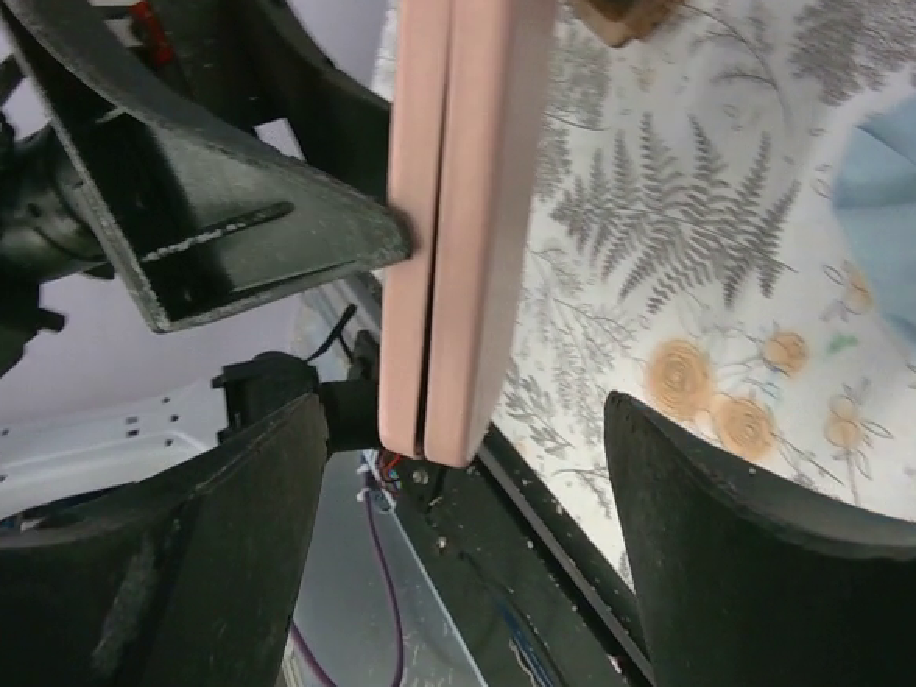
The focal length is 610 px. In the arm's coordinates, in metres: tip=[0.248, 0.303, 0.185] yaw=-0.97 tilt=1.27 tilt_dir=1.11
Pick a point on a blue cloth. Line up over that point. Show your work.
Blue cloth: pixel (896, 189)
Where the gripper would land: (832, 400)
Error right in the picture ≈ 0.032 m
Error up in the picture ≈ 0.075 m
Picture right, in the arm's axes = (cos(yaw), sin(yaw)) = (cos(-0.97), sin(-0.97)) = (0.565, -0.825)
Picture up, in the arm's axes = (-sin(yaw), cos(yaw)) = (0.825, 0.565)
Move = error right * picture right + error up * picture up = 0.032 * (0.565, -0.825) + 0.075 * (0.825, 0.565) = (0.080, 0.016) m
Target = tip + move = (0.248, 0.303) + (0.080, 0.016) = (0.328, 0.319) m
Distance to move = sqrt(0.080^2 + 0.016^2) = 0.082 m
Lined up before the move (within 0.02 m)? 0.082 >= 0.02, so no
